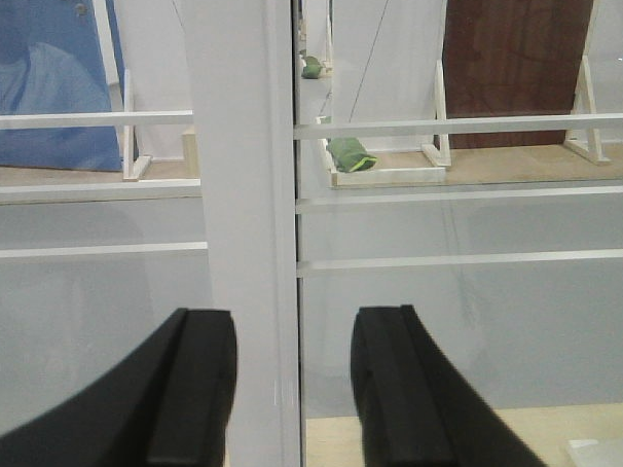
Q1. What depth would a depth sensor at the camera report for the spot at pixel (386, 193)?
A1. 42.7 cm

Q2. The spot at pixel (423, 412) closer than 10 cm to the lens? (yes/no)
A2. Yes

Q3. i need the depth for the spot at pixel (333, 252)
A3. 45.2 cm

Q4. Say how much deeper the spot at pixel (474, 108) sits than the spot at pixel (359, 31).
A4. 6.7 cm

